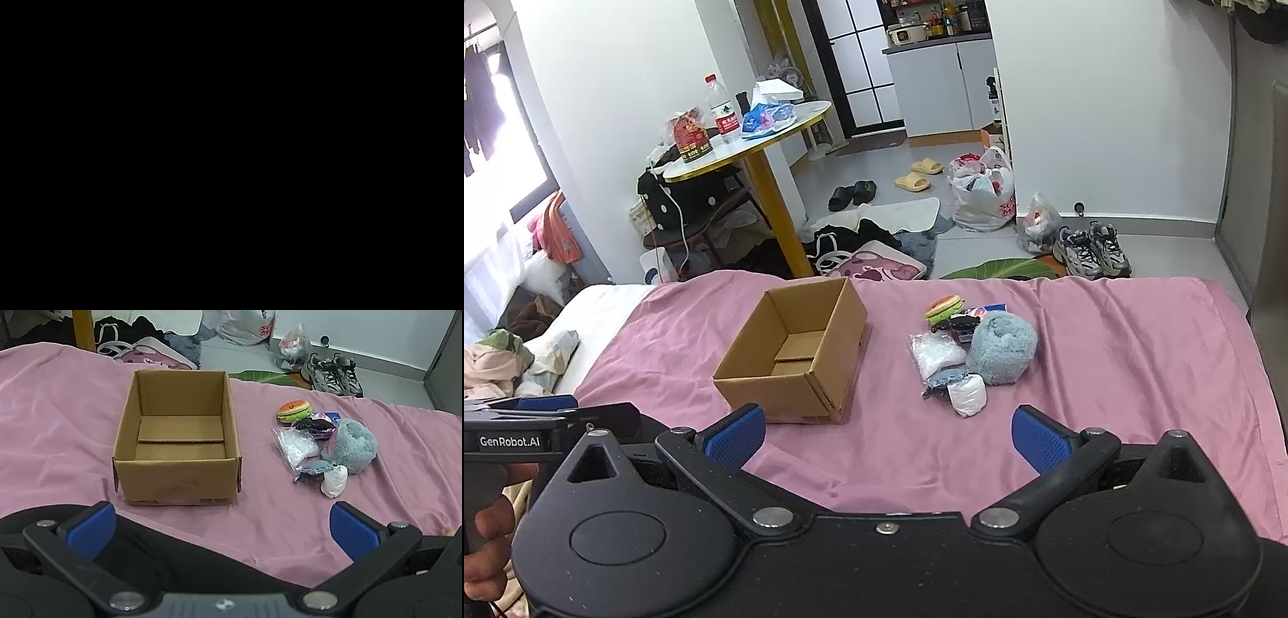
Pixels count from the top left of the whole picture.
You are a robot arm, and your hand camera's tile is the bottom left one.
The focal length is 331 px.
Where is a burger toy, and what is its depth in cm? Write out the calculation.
Location: (294, 410)
Endpoints: (276, 419), (309, 404)
Size in the image = √((309 − 276)² + (419 − 404)²) = 36 px
Actual size ≈ 6.0 cm
Depth = focal length × actual size / size in the image = 331 × 6.0 / 36 = 55.2 cm
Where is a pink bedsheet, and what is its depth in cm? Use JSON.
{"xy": [5, 432], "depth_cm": 46.6}
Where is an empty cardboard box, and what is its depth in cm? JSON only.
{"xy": [178, 435], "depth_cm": 50.2}
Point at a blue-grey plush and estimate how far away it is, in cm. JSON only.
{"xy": [351, 445], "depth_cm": 45.6}
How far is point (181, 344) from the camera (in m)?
1.448
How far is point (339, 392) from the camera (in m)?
1.236
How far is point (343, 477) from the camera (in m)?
0.438
